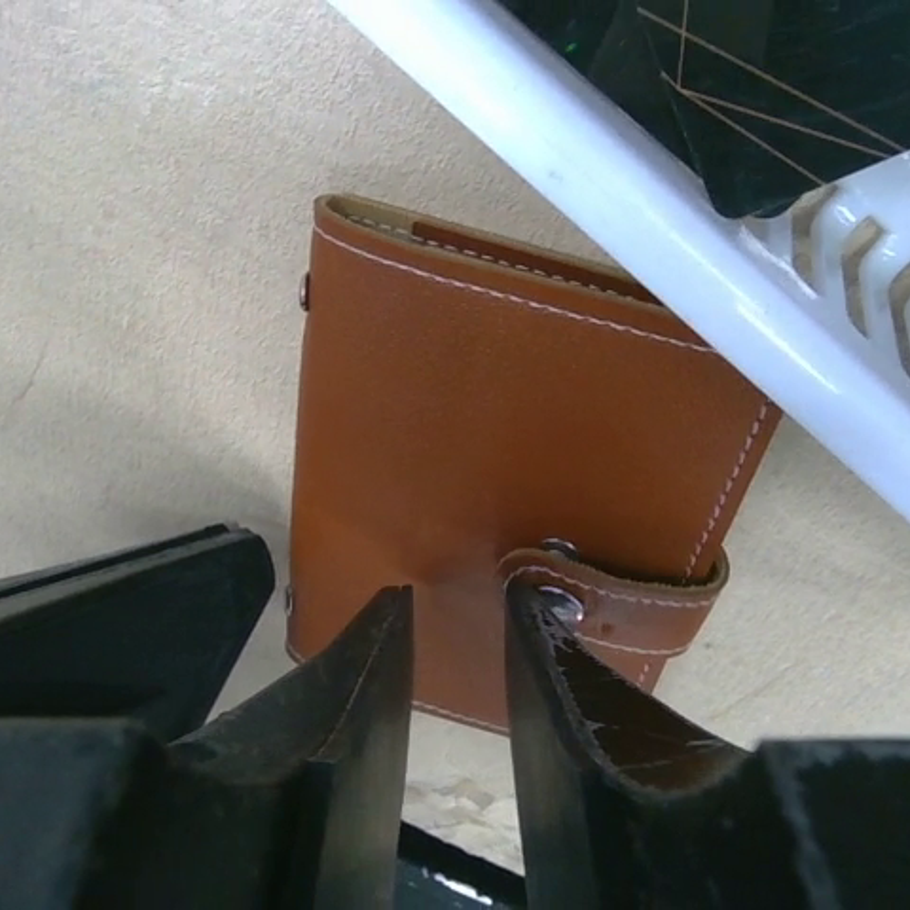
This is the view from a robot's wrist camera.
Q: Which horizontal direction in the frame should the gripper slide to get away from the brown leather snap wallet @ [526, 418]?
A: left
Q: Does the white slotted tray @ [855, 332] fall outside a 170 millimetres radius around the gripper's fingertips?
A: no
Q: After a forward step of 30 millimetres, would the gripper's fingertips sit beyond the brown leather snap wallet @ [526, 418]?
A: yes
